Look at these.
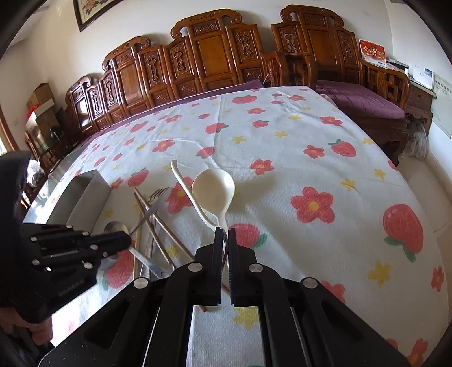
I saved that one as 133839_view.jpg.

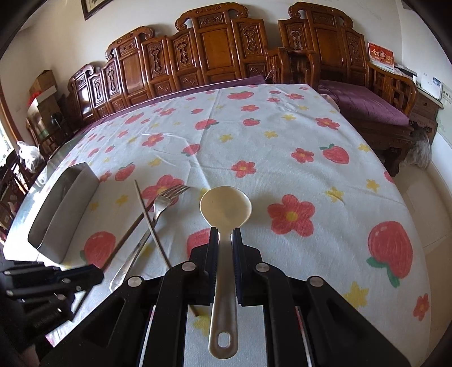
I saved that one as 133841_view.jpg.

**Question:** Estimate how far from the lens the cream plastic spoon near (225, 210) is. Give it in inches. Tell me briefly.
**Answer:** Its depth is about 7.0 inches.

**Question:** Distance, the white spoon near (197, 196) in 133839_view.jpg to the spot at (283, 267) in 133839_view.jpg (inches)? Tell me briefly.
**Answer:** My estimate is 5.1 inches.

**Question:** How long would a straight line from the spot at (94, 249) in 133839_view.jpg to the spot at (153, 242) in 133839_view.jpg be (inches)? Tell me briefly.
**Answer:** Around 3.5 inches.

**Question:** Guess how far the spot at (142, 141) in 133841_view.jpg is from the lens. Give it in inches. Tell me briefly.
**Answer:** About 15.0 inches from the camera.

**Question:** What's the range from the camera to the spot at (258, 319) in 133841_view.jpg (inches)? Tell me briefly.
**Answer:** I'd say 4.7 inches.

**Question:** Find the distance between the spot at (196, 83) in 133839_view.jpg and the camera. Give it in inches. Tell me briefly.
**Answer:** The camera is 42.3 inches from the spot at (196, 83) in 133839_view.jpg.

